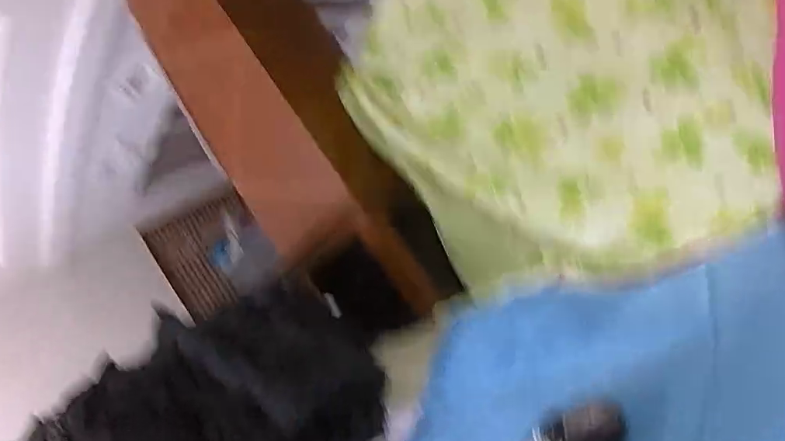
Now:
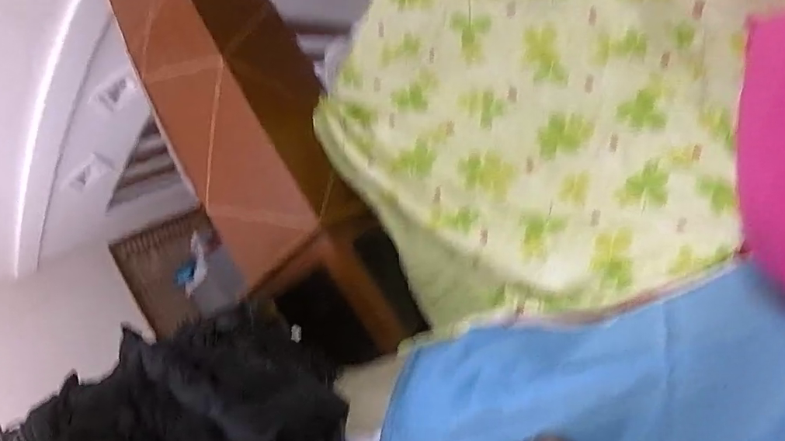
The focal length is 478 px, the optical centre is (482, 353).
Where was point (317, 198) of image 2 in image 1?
[348, 171]
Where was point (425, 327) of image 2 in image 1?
[463, 290]
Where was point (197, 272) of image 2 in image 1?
[231, 251]
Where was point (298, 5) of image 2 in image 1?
out of view
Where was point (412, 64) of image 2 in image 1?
[438, 32]
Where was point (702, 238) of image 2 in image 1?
[741, 196]
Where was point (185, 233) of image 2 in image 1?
[217, 213]
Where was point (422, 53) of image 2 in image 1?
[447, 21]
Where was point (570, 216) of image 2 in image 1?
[606, 178]
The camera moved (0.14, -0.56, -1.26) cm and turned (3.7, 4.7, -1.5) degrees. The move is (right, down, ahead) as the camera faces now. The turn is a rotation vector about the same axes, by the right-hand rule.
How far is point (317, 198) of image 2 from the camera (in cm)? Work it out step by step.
Match in image 1: (348, 171)
Lens distortion: too large to triangulate
Depth ~ 112.1 cm
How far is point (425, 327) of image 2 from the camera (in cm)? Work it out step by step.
Match in image 1: (463, 290)
Lens distortion: small
Without the rotation = (463, 290) rotated by (-3.7, -4.7, 1.5) degrees = (425, 320)
Parallax in y = 320 - 327 = -7 px, too small to triangulate
Depth ~ 132.1 cm
